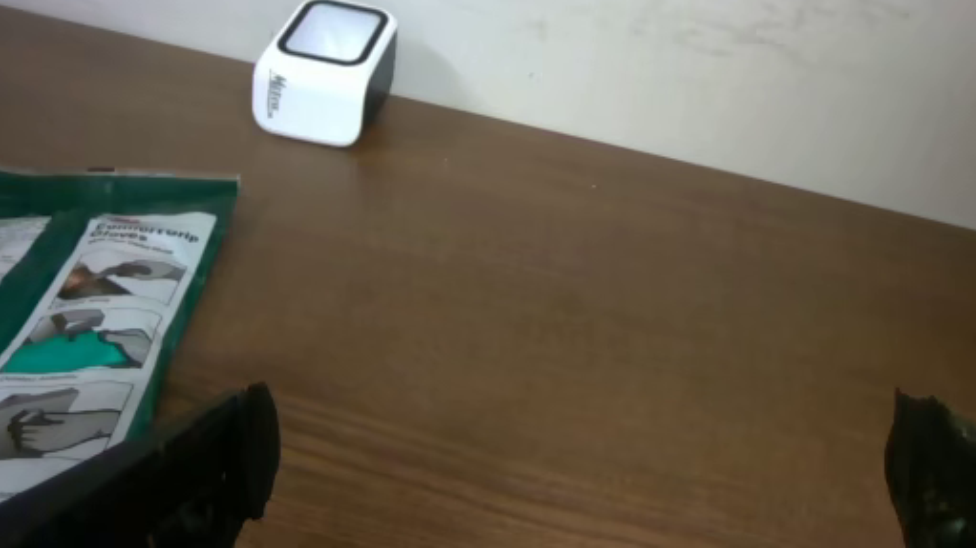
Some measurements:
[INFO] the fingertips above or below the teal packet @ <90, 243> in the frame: below
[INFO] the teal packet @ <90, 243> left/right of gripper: left
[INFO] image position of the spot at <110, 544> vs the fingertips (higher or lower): lower
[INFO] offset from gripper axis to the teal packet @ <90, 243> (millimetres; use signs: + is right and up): (-262, -88)
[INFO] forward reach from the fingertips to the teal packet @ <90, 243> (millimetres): 222
